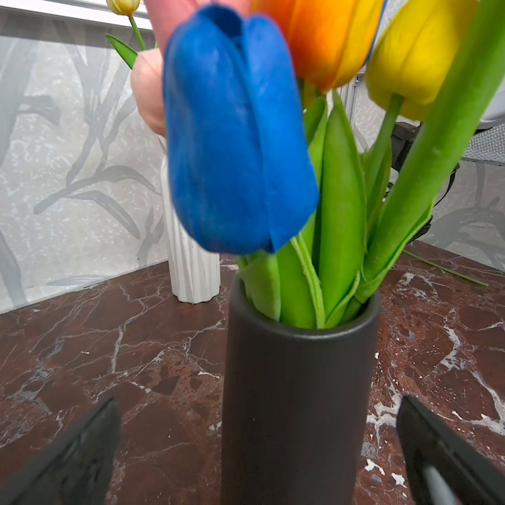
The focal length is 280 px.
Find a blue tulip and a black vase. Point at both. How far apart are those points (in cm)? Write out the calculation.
Blue tulip: at (244, 190), depth ~ 5.2 cm
Black vase: at (297, 381), depth ~ 11.3 cm
Offset across the image ~ 6.2 cm
Depth offset = 11.3 - 5.2 = 6.1 cm
Distance = sqrt(offset across the image**2 + depth offset**2) = sqrt(6.2**2 + 6.1**2) = 8.7 cm
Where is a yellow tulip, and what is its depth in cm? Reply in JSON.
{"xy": [418, 46], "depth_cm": 9.5}
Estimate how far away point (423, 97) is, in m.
0.101
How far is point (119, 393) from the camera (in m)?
0.324
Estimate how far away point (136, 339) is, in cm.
39.6
